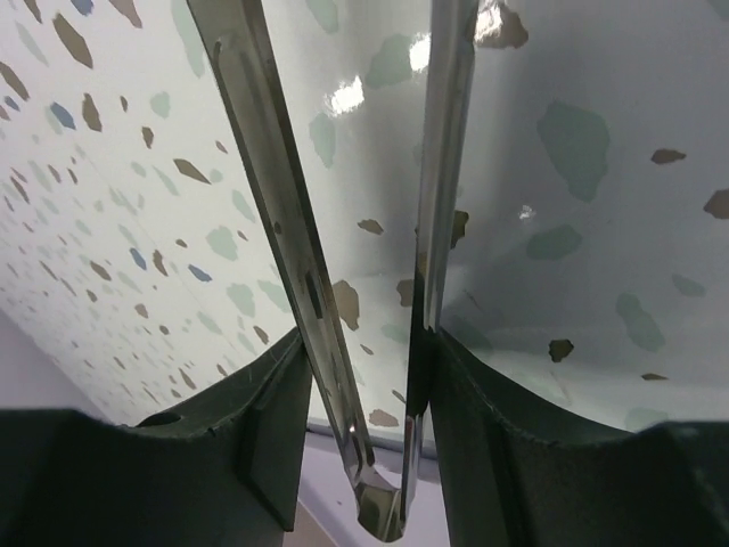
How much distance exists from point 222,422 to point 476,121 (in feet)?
0.26

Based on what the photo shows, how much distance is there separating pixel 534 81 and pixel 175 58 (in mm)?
110

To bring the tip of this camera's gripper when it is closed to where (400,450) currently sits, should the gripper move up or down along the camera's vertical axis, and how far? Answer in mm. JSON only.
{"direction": "down", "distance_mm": 66}

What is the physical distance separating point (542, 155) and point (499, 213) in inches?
0.73

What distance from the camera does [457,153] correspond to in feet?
0.31

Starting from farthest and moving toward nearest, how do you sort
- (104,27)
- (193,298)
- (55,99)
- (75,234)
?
(75,234), (193,298), (55,99), (104,27)

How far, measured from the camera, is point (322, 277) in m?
0.11

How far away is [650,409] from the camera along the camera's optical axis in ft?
0.40

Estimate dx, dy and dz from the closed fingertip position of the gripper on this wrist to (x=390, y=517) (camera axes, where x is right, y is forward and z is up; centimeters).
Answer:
(0.8, 2.3, -7.4)

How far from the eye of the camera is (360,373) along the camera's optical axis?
7.67 inches

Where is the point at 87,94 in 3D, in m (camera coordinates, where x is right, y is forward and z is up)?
(-0.115, 0.177, 0.075)

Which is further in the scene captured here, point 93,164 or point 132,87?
point 93,164

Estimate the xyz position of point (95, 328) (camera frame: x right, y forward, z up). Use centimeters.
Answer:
(-25.4, 40.5, -4.4)

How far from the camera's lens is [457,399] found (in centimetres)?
9.6

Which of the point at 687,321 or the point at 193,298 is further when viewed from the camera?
the point at 193,298

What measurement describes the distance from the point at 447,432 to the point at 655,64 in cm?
8.7

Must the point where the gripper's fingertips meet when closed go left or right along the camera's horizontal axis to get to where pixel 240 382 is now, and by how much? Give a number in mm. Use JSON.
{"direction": "left", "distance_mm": 26}

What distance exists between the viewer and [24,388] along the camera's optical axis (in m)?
0.69

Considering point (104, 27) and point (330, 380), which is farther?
point (104, 27)

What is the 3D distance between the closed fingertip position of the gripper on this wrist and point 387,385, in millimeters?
48

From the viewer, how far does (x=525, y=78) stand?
0.09 metres

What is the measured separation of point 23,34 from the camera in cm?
17.6

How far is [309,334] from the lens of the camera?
11.3 centimetres

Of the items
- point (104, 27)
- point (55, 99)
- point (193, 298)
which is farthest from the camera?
point (193, 298)

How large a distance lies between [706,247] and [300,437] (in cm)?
10.4

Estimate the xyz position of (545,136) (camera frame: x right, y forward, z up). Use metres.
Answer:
(0.036, 0.094, 0.031)

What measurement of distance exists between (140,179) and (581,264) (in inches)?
7.10
